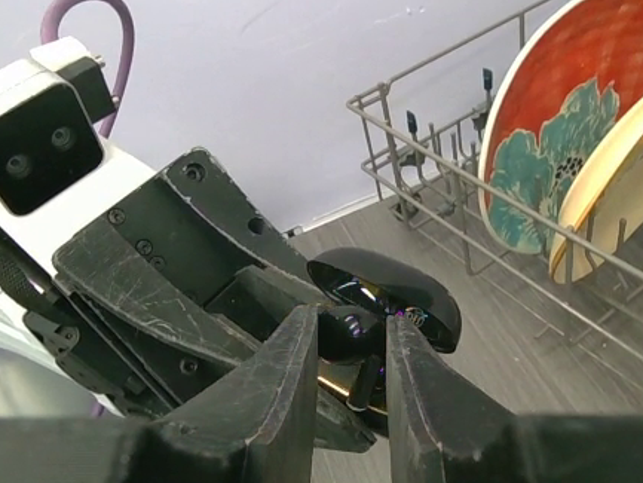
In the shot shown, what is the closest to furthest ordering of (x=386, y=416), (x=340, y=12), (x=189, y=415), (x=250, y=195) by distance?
(x=189, y=415) → (x=386, y=416) → (x=340, y=12) → (x=250, y=195)

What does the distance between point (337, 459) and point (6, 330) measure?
10.70 inches

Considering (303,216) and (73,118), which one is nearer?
(73,118)

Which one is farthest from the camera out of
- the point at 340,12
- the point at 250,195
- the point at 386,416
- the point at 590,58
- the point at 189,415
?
the point at 250,195

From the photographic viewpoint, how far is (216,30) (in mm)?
591

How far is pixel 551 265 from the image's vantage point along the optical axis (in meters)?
0.39

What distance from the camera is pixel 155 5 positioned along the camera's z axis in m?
0.56

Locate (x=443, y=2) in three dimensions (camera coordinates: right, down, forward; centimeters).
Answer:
(13.3, -26.0, 63.0)

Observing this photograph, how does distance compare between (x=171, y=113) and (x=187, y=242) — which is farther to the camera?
(x=171, y=113)

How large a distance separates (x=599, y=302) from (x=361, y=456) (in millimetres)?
242

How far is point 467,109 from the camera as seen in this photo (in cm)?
71.1

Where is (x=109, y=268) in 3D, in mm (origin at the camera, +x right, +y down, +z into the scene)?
(-71, 9, 201)

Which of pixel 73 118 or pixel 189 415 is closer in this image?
pixel 189 415

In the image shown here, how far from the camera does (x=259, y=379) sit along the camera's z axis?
98mm

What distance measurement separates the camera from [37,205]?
22.3cm

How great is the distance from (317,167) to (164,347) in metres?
0.52

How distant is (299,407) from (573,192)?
1.038 ft

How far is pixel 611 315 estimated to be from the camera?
473mm

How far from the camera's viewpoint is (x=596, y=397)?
43.3 cm

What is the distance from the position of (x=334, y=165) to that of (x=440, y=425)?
652mm

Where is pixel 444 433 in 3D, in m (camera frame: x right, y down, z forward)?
(0.016, 0.025, 0.073)

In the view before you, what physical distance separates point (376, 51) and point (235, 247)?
48.6 centimetres

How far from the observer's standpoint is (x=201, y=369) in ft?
0.71
